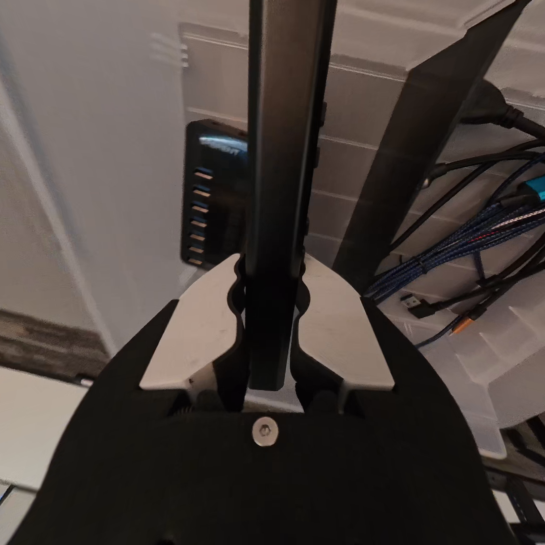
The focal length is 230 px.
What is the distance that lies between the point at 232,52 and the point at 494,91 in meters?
0.139

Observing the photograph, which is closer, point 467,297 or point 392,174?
point 392,174

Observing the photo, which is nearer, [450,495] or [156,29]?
[450,495]

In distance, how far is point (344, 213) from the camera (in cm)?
17.6

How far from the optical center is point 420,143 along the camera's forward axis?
97mm

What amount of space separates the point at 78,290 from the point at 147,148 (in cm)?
21.1

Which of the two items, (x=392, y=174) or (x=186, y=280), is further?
(x=186, y=280)

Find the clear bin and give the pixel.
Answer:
(486,368)

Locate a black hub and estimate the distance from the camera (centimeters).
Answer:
[283,182], 8.2 centimeters

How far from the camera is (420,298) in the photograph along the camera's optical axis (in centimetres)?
21.3

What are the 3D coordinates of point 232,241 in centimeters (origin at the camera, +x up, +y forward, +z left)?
(2.4, 17.5, 3.1)

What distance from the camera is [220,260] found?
0.186 m

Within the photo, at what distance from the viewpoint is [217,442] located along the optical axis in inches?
1.90

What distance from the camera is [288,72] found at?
0.068m

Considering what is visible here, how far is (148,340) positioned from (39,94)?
20.5 cm

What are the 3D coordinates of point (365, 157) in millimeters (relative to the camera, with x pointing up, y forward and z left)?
(77, 153, -62)

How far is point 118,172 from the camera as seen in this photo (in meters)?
0.182

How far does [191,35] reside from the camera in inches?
5.09

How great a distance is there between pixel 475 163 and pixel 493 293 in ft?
0.360
